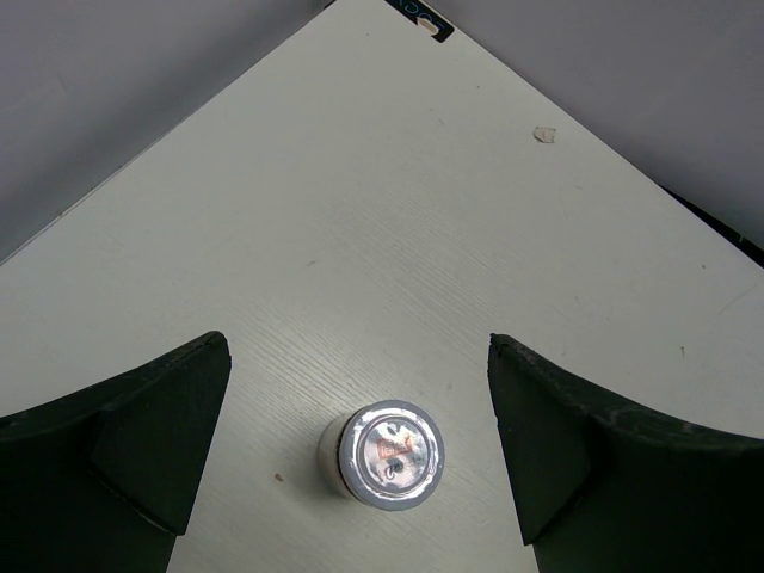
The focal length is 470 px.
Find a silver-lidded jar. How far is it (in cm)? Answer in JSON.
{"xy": [380, 453], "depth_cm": 26.4}
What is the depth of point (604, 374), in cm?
43.3
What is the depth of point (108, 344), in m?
0.33
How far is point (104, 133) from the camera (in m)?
0.38
